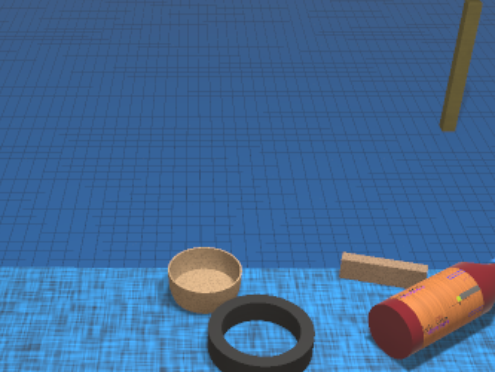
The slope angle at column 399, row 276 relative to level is 88 deg.
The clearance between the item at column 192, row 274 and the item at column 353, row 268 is 10.9 cm.
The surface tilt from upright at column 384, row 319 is 0 deg.
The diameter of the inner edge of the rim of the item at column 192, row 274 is 7.3 cm.
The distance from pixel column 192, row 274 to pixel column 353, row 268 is 17.1 cm.
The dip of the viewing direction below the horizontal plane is 32 deg.
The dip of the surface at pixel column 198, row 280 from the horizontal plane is 0 deg.
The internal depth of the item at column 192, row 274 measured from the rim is 2.6 cm.
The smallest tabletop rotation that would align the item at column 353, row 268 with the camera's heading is 80 deg.
